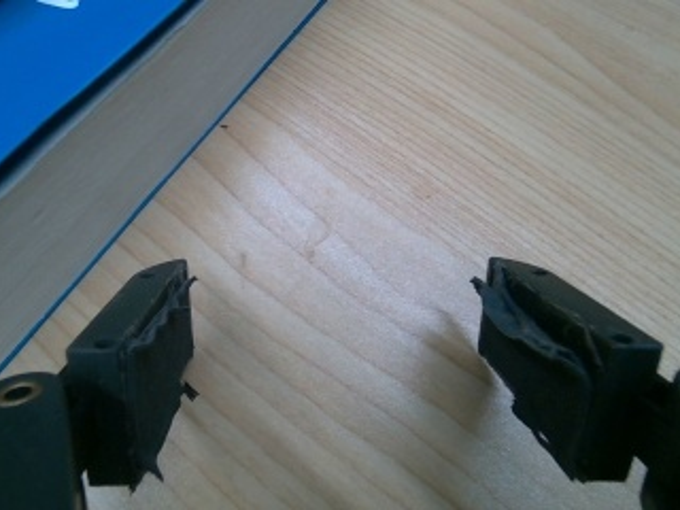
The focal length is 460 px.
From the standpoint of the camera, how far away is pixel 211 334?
106mm

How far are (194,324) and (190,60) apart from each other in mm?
64

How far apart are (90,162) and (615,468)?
109 millimetres

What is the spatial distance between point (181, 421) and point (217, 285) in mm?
32

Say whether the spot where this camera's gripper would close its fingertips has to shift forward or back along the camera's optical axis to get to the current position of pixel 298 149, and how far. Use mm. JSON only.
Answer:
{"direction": "forward", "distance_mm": 20}

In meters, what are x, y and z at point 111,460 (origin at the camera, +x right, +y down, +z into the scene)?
(-0.032, 0.029, 0.061)

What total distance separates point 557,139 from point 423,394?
3.48 inches

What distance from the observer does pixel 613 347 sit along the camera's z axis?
2.55 inches

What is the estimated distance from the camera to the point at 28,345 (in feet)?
0.328

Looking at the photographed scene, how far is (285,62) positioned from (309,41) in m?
0.013

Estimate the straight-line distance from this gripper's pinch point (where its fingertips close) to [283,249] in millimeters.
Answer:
16

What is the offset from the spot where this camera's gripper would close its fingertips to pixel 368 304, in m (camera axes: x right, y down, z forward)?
(0.009, 0.006, 0.001)

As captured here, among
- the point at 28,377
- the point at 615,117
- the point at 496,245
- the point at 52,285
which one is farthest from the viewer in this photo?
the point at 615,117

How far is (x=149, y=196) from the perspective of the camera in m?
0.120

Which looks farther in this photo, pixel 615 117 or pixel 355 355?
pixel 615 117

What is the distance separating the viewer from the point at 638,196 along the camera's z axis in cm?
13.7

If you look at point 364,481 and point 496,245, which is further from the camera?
point 496,245

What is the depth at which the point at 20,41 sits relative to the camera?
9.4 cm

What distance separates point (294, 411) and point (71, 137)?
2.90 inches

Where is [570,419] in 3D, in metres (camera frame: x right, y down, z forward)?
(0.033, 0.024, 0.070)

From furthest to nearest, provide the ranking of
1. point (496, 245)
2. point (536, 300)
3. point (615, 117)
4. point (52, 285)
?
point (615, 117)
point (496, 245)
point (52, 285)
point (536, 300)

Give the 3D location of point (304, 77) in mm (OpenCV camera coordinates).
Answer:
(-11, -56, 145)

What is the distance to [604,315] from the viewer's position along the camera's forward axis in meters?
0.073

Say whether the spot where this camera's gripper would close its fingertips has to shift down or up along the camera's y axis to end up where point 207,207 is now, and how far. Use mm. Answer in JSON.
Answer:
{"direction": "up", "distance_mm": 19}

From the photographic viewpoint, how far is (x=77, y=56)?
0.090 m

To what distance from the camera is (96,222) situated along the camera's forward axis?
105mm

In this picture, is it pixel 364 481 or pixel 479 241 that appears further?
pixel 479 241
